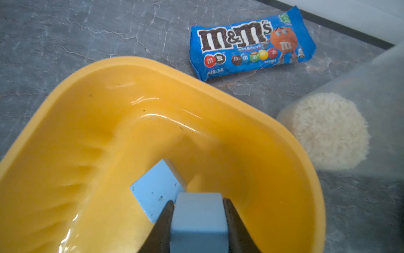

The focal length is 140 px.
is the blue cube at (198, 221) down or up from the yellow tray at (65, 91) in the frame down
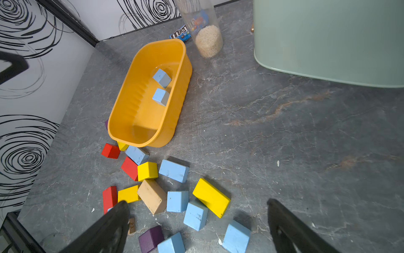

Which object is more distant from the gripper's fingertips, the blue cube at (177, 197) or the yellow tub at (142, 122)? yellow tub
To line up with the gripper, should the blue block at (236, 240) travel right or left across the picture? left
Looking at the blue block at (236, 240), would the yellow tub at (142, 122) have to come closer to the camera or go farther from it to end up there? closer
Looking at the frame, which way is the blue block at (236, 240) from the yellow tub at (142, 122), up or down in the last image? down
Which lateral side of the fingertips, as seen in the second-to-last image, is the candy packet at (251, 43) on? right
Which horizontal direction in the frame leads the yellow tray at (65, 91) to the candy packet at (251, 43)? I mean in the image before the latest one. right
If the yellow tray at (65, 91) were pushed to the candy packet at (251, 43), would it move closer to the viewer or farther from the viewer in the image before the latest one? farther
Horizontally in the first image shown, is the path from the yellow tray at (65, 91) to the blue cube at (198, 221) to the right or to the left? right
